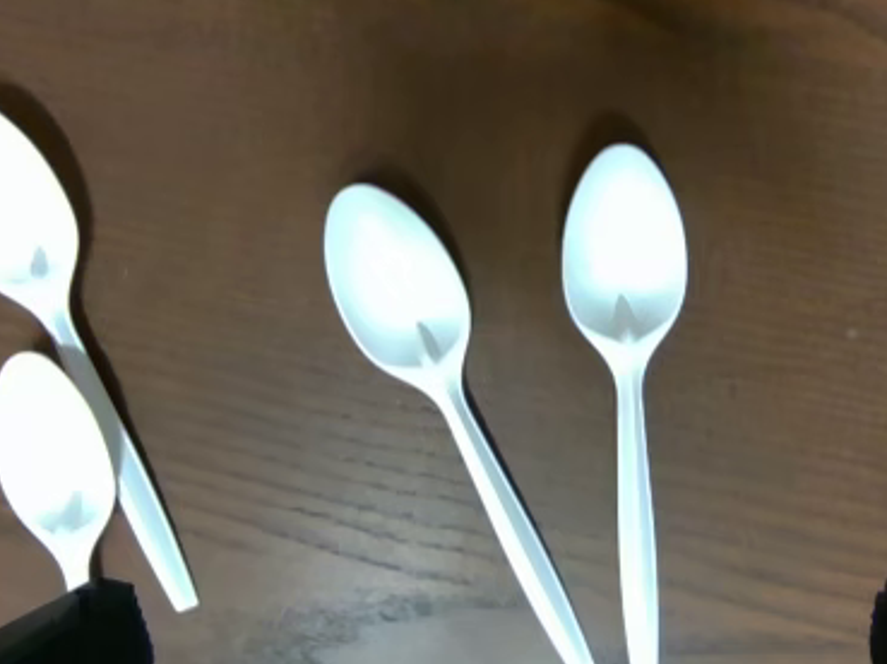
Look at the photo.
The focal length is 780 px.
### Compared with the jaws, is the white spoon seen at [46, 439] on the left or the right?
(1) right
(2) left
(2) left

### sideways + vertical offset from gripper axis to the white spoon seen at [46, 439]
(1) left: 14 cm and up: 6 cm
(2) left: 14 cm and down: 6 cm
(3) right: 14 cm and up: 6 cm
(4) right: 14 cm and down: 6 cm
(2) left: 14 cm and down: 6 cm

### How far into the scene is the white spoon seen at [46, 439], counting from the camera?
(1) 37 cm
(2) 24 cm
(2) 24 cm

